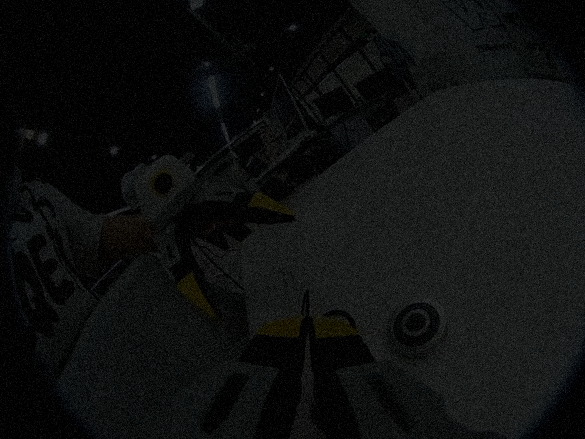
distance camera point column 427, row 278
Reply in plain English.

Approximately 5.1 in.

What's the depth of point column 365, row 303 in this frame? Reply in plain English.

6.1 in or so.

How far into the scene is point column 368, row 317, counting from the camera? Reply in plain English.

About 5.5 in from the camera.

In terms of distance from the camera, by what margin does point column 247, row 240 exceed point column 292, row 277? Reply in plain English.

Something like 10.4 in.

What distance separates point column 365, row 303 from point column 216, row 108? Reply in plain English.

It comes to 162.9 in.

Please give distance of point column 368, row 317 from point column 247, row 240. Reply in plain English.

17.0 in or so.

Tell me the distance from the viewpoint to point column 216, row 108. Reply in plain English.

120.9 in.

